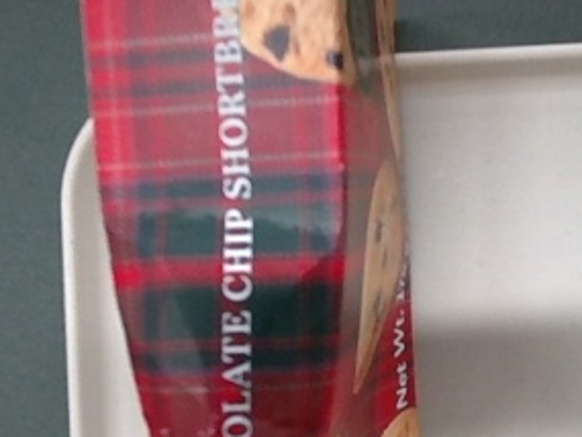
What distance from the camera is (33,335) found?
0.24m

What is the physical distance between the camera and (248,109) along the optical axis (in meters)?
0.12

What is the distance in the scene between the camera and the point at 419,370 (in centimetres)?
21.5

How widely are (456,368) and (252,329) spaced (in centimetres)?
11.4

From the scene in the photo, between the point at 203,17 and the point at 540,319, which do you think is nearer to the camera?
the point at 203,17

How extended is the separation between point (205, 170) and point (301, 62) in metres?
0.02

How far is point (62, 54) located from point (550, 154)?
144 millimetres

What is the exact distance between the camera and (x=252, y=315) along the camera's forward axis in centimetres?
11.6

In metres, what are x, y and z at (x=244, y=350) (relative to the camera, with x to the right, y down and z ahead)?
(-0.007, 0.019, 0.116)

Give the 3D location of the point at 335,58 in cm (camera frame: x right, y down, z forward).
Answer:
(0.7, -2.3, 11.7)

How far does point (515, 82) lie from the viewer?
8.48 inches

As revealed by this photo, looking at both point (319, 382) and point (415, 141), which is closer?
point (319, 382)

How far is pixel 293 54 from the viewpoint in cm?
11.8

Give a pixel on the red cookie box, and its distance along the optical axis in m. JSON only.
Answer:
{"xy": [276, 307], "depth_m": 0.116}

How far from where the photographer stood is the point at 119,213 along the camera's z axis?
122mm

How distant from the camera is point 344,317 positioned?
0.395 ft

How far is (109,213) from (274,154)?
0.03 metres
